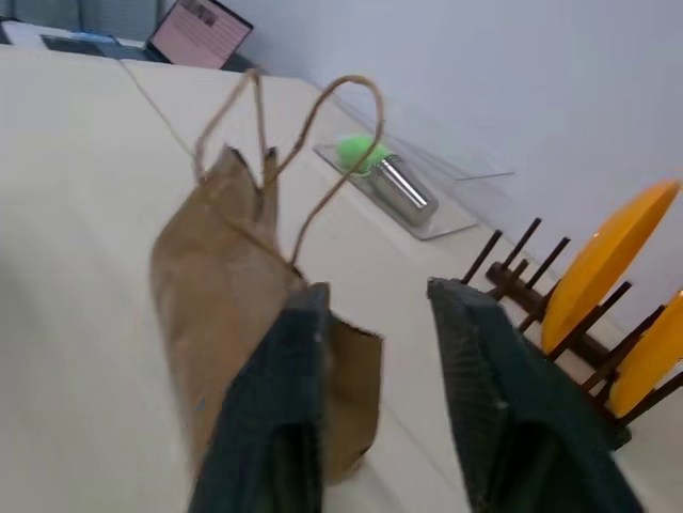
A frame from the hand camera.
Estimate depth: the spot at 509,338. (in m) 0.071
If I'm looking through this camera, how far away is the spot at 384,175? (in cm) 55.2
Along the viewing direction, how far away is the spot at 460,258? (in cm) 52.1
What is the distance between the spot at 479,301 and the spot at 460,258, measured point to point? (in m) 0.458
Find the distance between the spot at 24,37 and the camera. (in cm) 100.5
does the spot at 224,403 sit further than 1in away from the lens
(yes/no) Yes
